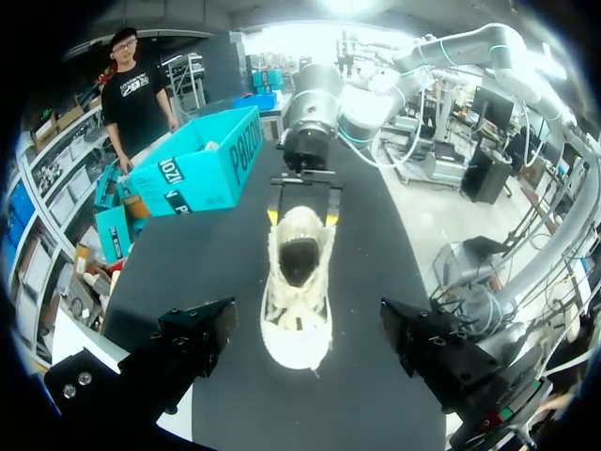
straight-line distance the shoebox near <202, 163> to pixel <366, 273> (inches):
15
z offset pixel <366, 273> from the shoe near <298, 273> (inches):
3
the shoe near <298, 273> → pixel <225, 289> length (inches):
6
farthest of the shoebox near <202, 163> and pixel <440, 151>:
pixel <440, 151>
dist pixel <448, 215> to pixel <453, 144> (inches):
31
